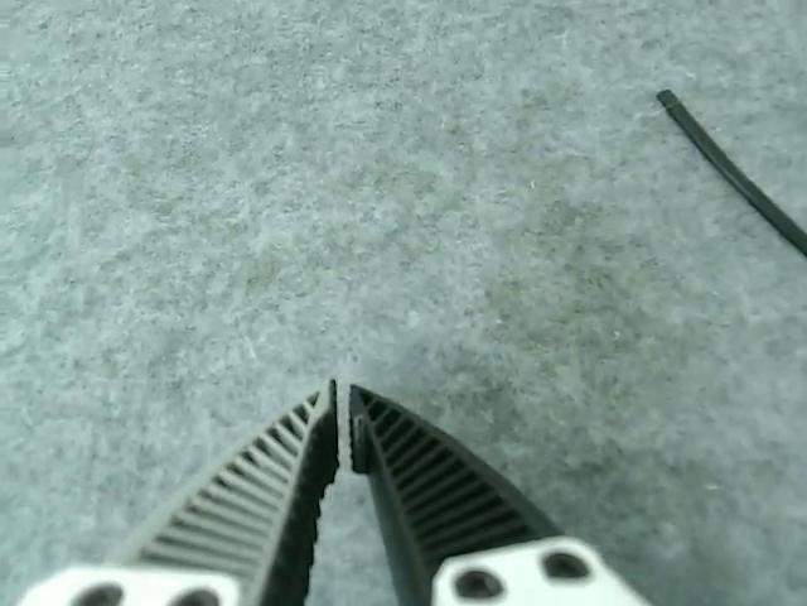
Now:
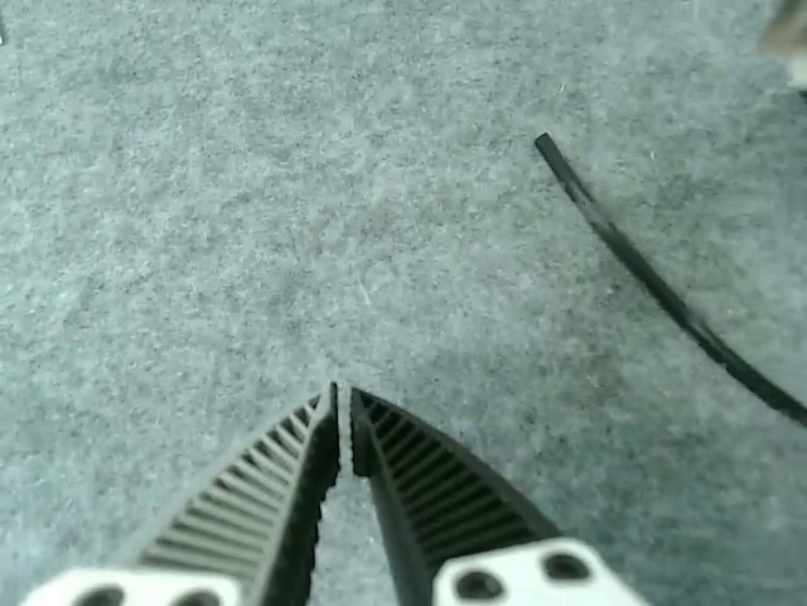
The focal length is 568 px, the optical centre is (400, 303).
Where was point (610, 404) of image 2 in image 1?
[504, 439]
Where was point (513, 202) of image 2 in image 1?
[398, 242]
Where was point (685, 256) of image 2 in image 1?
[567, 282]
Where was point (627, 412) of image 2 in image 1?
[520, 445]
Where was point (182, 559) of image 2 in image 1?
on the gripper
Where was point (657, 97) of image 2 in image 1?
[531, 130]
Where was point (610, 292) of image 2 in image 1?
[497, 323]
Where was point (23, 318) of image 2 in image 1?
out of view
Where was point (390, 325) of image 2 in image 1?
[277, 378]
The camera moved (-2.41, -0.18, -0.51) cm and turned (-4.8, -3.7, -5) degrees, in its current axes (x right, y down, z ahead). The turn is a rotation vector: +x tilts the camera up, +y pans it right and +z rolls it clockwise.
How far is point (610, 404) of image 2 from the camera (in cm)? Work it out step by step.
Match in image 1: (504, 439)
Lens distortion: small
Without the rotation = (504, 439) rotated by (4.8, 3.7, 5) degrees = (530, 401)
Parallax in x = 530 - 610 = -80 px
Pixels from centre = 530 - 400 = 130 px
Depth = (focal length * move right - pixels from centre * move ahead) / parallax = (568 * (-2.41) - 130 * (-0.51)) / (-80) = (-1368.88 - (-66.3)) / (-80) = -1302.58 / (-80) = 16.3 cm
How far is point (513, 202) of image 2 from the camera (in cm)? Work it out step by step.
Match in image 1: (398, 242)
Lens distortion: small
Without the rotation = (398, 242) rotated by (4.8, 3.7, 5) degrees = (442, 195)
Parallax in x = 442 - 513 = -71 px
Pixels from centre = 442 - 400 = 42 px
Depth = (focal length * move right - pixels from centre * move ahead) / parallax = (568 * (-2.41) - 42 * (-0.51)) / (-71) = (-1368.88 - (-21.42)) / (-71) = -1347.46 / (-71) = 19.0 cm
